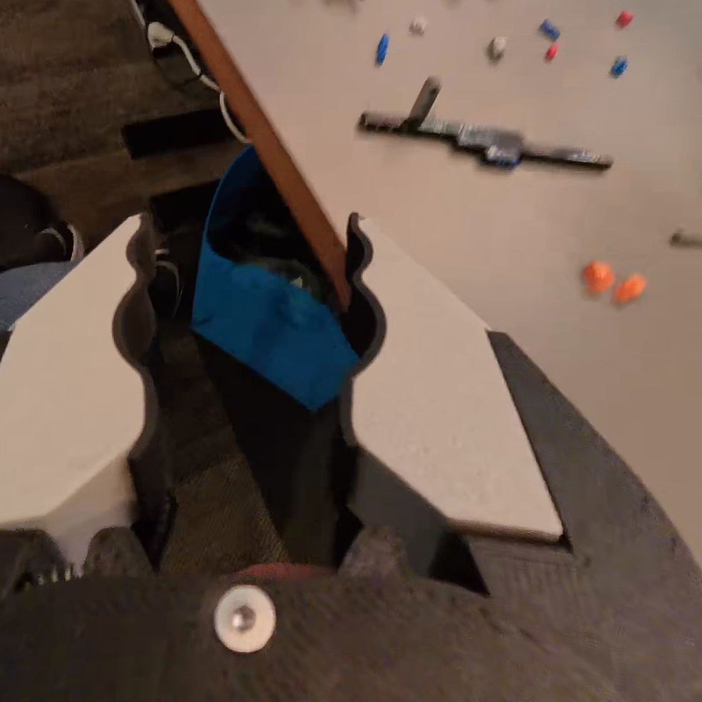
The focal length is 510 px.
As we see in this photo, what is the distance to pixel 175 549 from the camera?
0.821m

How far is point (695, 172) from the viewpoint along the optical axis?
36.7cm

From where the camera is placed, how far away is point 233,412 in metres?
0.902

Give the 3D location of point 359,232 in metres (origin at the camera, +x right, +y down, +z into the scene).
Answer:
(0.001, -0.030, 0.124)

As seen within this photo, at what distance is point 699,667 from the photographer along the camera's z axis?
64 millimetres

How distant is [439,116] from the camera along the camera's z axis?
31.1 centimetres

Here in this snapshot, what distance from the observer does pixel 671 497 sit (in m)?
0.267

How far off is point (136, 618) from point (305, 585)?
0.056 ft

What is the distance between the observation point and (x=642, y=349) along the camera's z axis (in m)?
0.294

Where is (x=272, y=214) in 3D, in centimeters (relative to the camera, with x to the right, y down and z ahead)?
(-15.0, -25.2, 87.7)

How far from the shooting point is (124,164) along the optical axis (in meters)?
0.975

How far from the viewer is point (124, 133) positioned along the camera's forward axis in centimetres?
97.2

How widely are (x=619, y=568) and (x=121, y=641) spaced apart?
5.5 cm

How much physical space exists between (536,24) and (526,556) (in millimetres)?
428

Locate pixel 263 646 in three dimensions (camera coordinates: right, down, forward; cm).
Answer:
(-1.0, 2.8, 5.3)
